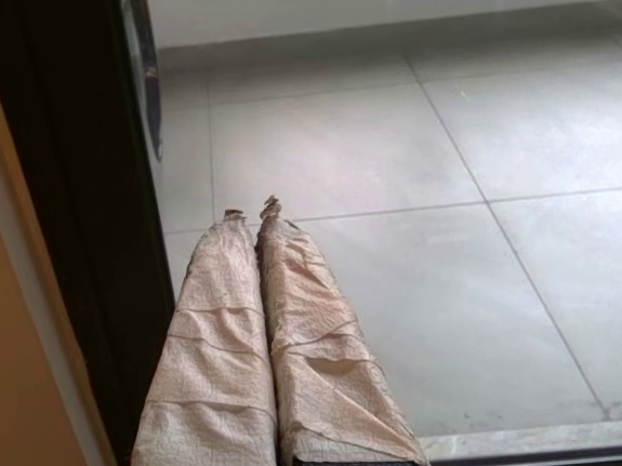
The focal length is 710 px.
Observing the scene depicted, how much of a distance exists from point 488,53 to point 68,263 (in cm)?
160.7

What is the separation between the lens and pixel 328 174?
5.334ft

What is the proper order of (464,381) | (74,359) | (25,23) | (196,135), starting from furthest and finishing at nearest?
(196,135), (464,381), (74,359), (25,23)

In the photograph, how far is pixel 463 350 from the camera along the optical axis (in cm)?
125.5

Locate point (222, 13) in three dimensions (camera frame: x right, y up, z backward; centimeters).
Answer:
(-26.2, 62.9, -206.3)

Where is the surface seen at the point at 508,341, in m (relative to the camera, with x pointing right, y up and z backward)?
(0.331, -0.189, -1.276)

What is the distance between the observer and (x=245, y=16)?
2.089 meters

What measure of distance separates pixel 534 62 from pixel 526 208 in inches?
23.59

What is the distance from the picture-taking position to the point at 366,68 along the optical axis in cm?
196.9

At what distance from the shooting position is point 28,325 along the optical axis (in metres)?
0.564

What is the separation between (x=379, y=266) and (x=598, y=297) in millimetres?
385

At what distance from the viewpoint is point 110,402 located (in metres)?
0.784

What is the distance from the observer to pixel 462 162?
5.420 feet

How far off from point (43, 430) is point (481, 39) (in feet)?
5.698

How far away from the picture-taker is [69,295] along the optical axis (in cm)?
66.7

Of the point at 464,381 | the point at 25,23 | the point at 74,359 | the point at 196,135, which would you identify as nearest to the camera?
the point at 25,23

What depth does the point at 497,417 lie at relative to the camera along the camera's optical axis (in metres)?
1.154

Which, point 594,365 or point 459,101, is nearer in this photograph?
point 594,365

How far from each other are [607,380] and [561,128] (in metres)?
0.729

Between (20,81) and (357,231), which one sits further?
(357,231)

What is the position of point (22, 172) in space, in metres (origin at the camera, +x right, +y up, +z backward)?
(-0.241, 0.051, -0.565)

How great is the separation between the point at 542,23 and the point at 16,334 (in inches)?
74.43

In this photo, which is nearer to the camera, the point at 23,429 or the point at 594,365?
the point at 23,429
